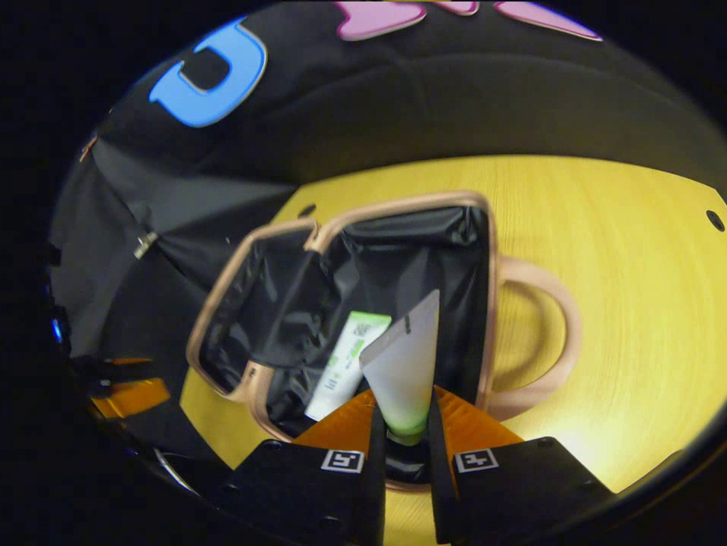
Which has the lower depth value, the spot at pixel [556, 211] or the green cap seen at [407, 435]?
green cap seen at [407, 435]
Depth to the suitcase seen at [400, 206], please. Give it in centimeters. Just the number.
29.5
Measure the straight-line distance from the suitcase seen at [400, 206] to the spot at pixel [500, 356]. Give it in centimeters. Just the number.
22.9
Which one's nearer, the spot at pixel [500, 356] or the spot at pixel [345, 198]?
spot at pixel [500, 356]
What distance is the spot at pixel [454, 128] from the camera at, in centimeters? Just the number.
30.2
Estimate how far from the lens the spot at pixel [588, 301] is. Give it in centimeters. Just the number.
15.9
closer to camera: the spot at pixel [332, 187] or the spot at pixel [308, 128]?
spot at pixel [308, 128]
